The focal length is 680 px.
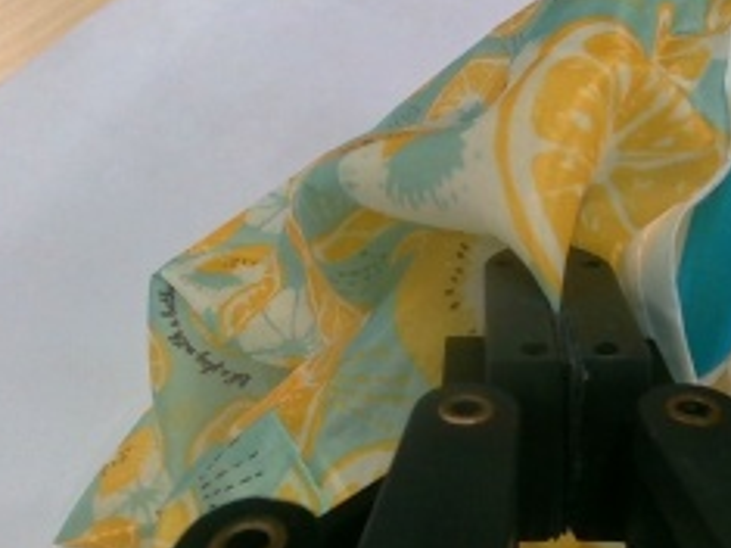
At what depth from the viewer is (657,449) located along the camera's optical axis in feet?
0.206

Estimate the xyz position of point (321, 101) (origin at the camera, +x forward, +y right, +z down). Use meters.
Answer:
(0.399, -0.024, -0.100)

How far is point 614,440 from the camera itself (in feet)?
0.250

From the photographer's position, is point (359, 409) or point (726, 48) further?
point (359, 409)

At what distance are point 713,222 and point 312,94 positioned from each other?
31.6 cm

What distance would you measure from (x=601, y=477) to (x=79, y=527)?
260 mm

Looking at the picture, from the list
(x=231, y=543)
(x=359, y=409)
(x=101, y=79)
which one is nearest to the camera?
(x=231, y=543)

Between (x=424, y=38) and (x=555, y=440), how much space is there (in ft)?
1.279

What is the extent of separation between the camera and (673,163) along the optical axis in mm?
108

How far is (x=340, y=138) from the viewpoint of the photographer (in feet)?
1.280

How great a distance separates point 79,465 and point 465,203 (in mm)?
260

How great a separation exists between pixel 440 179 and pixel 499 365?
4.0cm

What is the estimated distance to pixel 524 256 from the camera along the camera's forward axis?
95 mm

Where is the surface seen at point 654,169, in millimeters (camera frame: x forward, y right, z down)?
(110, 50, -18)

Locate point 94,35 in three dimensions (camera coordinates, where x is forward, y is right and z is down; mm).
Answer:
(400, -148, -133)

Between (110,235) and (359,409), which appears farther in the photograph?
(110,235)

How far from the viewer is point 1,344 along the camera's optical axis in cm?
32.5

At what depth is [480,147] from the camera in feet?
0.325

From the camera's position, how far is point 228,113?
38.9cm

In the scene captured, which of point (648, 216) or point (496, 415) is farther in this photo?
point (648, 216)

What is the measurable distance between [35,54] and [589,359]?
1.324 feet

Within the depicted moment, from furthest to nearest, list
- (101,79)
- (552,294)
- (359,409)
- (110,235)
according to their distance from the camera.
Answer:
(101,79)
(110,235)
(359,409)
(552,294)

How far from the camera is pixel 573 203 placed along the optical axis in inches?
3.68
